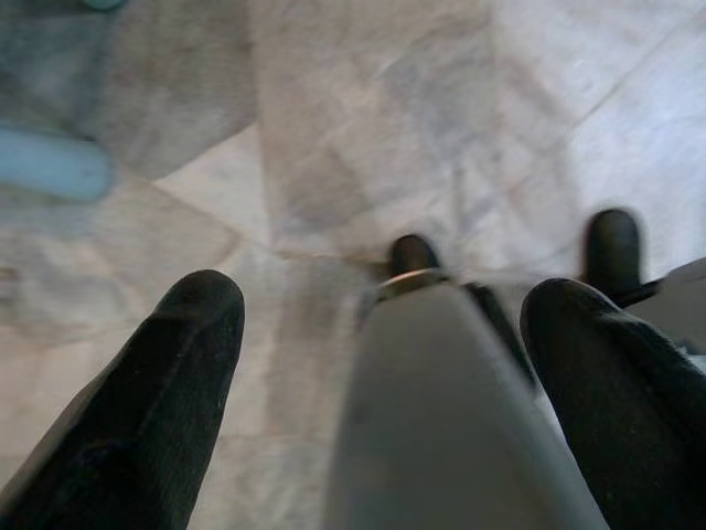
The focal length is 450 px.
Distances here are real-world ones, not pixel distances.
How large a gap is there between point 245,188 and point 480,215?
0.32m

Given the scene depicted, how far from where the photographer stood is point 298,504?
66.3 cm

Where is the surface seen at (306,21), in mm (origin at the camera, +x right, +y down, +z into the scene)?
(-68, -319, 586)

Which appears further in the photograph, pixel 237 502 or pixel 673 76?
pixel 237 502

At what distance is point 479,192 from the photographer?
0.59 meters

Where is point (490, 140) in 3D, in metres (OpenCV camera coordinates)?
(0.173, -0.162, 0.584)

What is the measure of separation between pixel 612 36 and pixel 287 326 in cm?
56.0

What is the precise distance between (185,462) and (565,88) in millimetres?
631

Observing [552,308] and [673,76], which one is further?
[673,76]

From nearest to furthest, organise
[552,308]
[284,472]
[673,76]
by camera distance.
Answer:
1. [552,308]
2. [673,76]
3. [284,472]

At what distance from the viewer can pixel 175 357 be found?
6.6 cm

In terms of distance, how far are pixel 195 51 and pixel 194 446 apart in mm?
649

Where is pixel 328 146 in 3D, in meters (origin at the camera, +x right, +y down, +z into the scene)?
(-0.039, -0.159, 0.602)

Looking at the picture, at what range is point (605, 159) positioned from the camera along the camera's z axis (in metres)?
0.57

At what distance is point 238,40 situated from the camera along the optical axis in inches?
23.48

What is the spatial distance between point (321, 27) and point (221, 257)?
0.34 m

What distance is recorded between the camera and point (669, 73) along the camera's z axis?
555 millimetres

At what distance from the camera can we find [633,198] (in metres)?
0.57

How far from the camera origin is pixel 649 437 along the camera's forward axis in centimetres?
6.4

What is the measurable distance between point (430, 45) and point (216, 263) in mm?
410

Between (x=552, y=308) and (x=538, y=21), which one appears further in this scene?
(x=538, y=21)

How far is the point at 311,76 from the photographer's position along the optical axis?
593 mm

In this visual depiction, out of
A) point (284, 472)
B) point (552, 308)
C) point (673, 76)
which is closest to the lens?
point (552, 308)
